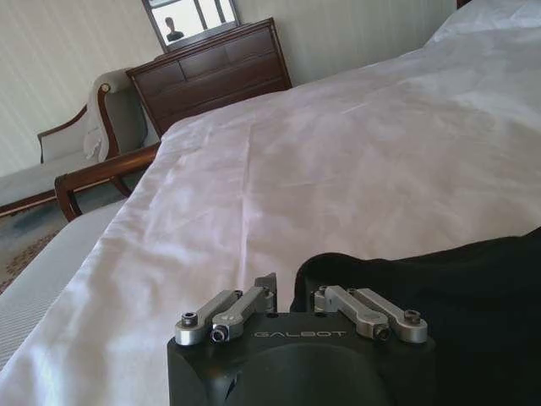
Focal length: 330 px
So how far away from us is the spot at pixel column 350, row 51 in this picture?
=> 291.0 centimeters
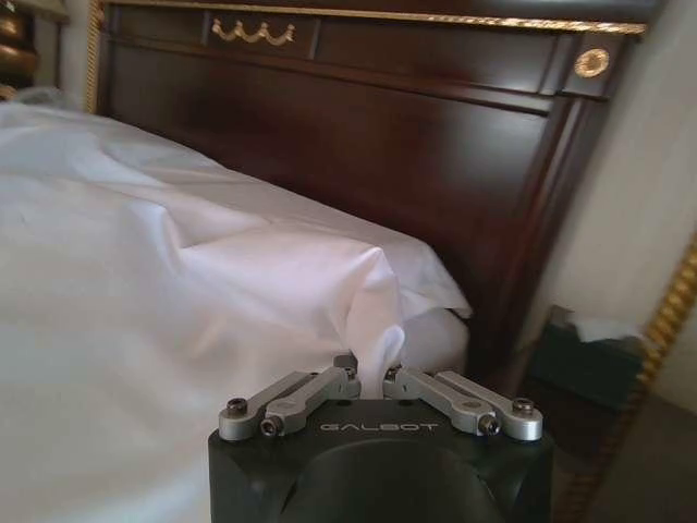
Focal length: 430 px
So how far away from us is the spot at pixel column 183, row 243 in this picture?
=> 66.6 centimeters
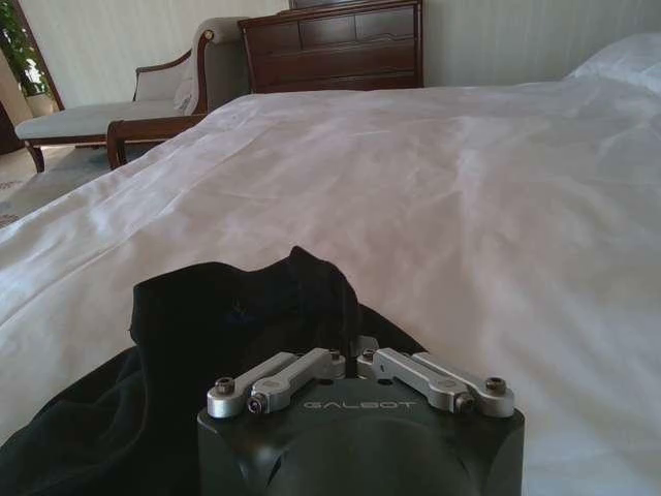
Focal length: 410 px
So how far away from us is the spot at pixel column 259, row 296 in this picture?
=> 24.7 centimeters
